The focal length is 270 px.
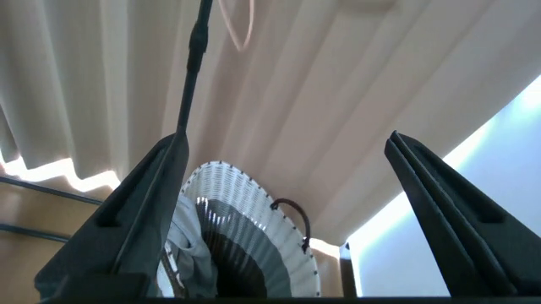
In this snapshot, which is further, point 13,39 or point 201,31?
point 13,39

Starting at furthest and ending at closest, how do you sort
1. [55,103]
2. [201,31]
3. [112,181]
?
1. [112,181]
2. [55,103]
3. [201,31]

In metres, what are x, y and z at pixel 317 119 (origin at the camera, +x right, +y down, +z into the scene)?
(0.156, -0.107, 0.891)

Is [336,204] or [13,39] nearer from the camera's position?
[13,39]

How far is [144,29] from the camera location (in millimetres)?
697

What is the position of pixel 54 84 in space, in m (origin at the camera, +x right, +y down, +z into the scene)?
(-0.634, -0.203, 0.803)

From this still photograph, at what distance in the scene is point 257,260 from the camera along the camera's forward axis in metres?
0.874

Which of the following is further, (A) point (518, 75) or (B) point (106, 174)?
(B) point (106, 174)

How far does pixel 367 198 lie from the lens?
1.126 metres

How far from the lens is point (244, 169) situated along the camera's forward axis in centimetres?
105.8

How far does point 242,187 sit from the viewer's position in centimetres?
81.2

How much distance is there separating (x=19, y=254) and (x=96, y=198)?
263 millimetres

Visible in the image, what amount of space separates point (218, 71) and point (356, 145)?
1.742 feet

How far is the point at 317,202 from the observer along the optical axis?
1.204 metres

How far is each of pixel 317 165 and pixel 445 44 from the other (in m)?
0.548

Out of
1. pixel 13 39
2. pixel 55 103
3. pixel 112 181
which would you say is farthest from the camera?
pixel 112 181

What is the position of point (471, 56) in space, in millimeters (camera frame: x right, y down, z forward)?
(530, -253, 713)

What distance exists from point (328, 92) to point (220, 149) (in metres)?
0.428

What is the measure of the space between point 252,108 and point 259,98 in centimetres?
4.5

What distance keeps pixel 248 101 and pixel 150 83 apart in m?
0.294

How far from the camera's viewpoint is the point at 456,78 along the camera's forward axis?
75.4cm

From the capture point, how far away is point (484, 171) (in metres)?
0.780

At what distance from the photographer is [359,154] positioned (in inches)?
38.94
